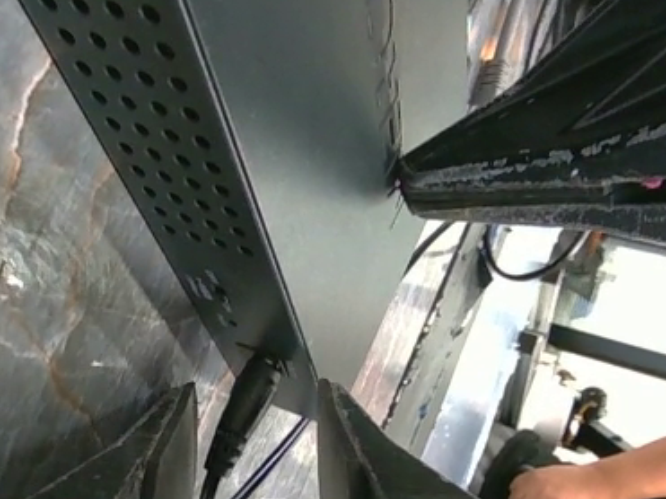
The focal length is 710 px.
Tell me if pixel <113, 313> is nearer to the camera than 0.2 m. Format: JSON
Answer:
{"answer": true}
How far is pixel <419, 365> from me, looking through this camera, in meters? Format: JSON
Answer:
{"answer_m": 0.379}
Please compute the straight-line distance between pixel <438, 255> and pixel <113, 313>. In meters, please. Format: JSON
Answer:
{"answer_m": 0.254}
Which is farther away in this picture, pixel <438, 255> or pixel <639, 103>? Format: JSON
Answer:
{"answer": "pixel <438, 255>"}
farther from camera: pixel <429, 236> or pixel <304, 230>? Format: JSON
Answer:
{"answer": "pixel <429, 236>"}
How long would a straight line from pixel <223, 24> to pixel <639, 103> be, in meters? Format: JSON
Answer:
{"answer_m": 0.087}
I'm wondering how far pixel <304, 230> is from pixel <429, 236>. In meters, please. Format: JSON
Answer:
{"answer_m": 0.202}
